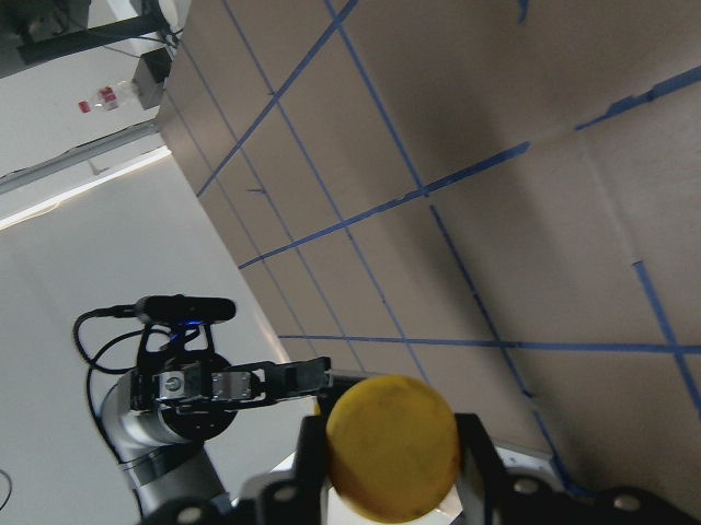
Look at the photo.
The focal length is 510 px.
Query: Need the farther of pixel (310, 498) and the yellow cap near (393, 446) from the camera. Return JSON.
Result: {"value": "yellow cap near (393, 446)"}
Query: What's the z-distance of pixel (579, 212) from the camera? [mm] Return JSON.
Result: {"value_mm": 501}
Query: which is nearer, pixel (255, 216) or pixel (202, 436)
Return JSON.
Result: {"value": "pixel (202, 436)"}
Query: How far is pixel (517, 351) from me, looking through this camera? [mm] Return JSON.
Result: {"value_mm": 684}
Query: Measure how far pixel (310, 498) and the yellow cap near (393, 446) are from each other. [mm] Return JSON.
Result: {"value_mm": 31}
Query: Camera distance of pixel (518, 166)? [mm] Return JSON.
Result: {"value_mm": 530}
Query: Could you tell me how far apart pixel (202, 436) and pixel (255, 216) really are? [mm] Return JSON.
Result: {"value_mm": 850}
